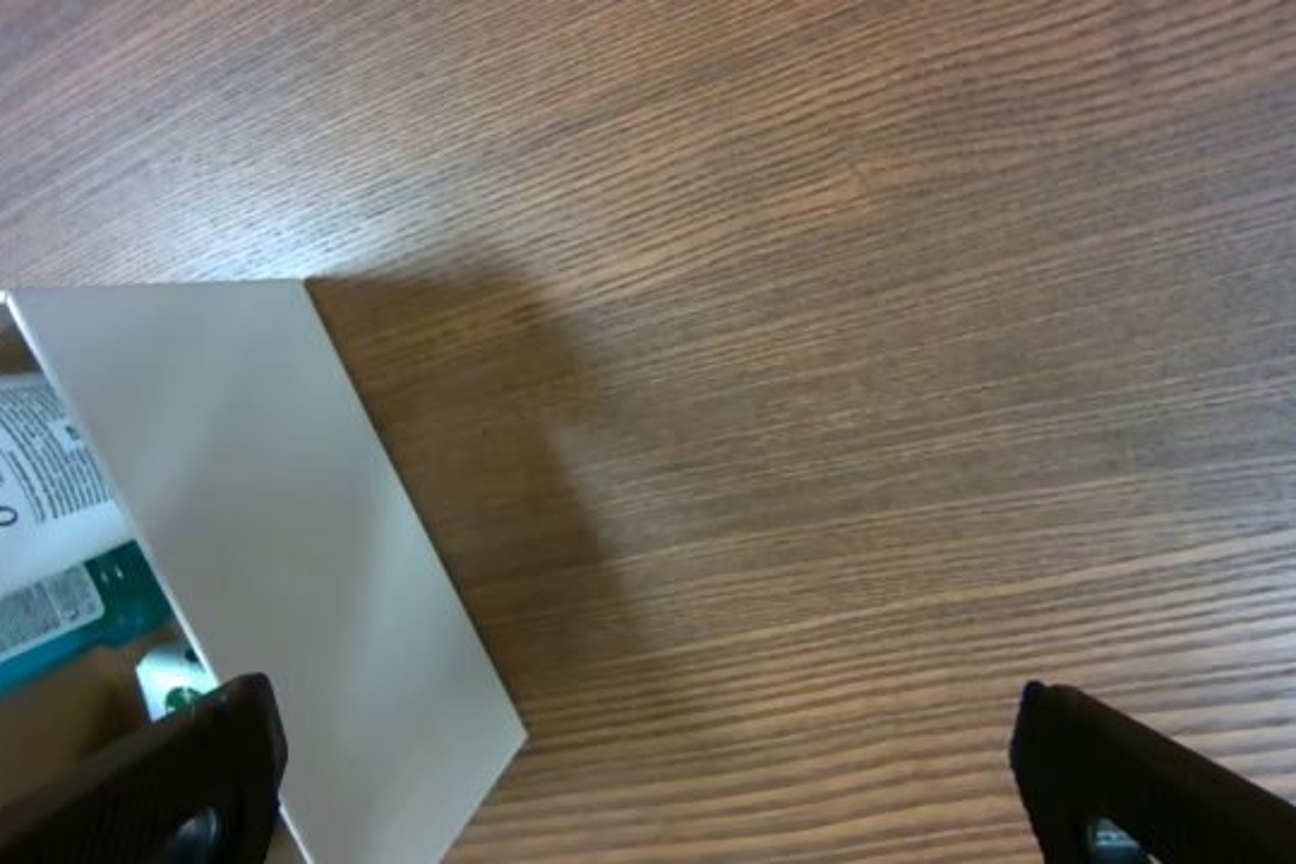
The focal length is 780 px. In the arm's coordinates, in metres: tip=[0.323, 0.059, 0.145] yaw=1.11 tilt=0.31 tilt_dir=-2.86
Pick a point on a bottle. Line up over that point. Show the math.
Bottle: pixel (94, 603)
Going straight down, the gripper lands at: (776, 446)
Offset right in the image ≈ -0.228 m
Offset up in the image ≈ -0.060 m
Image right, in the arm's axes = (cos(yaw), sin(yaw)) = (cos(1.11), sin(1.11)) = (0.445, 0.896)
Image up, in the arm's axes = (-sin(yaw), cos(yaw)) = (-0.896, 0.445)
Move = offset right × image right + offset up × image up = -0.228 × (0.445, 0.896) + (-0.060) × (-0.896, 0.445) = (-0.048, -0.231) m
New position = tip + move = (0.323, 0.059) + (-0.048, -0.231) = (0.275, -0.172) m
Length of the move = √((-0.048)² + (-0.231)²) = 0.236 m
Lined up before moving (within 0.02 m)? 0.236 ≥ 0.02, so no
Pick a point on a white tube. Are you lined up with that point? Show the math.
White tube: pixel (15, 514)
Going straight down, the gripper lands at: (776, 446)
Offset right in the image ≈ -0.172 m
Offset up in the image ≈ -0.004 m
Image right, in the arm's axes = (cos(yaw), sin(yaw)) = (cos(1.11), sin(1.11)) = (0.445, 0.896)
Image up, in the arm's axes = (-sin(yaw), cos(yaw)) = (-0.896, 0.445)
Move = offset right × image right + offset up × image up = -0.172 × (0.445, 0.896) + (-0.004) × (-0.896, 0.445) = (-0.073, -0.156) m
New position = tip + move = (0.323, 0.059) + (-0.073, -0.156) = (0.250, -0.097) m
Length of the move = √((-0.073)² + (-0.156)²) = 0.172 m
Lined up (within 0.02 m)? 0.172 ≥ 0.02, so no
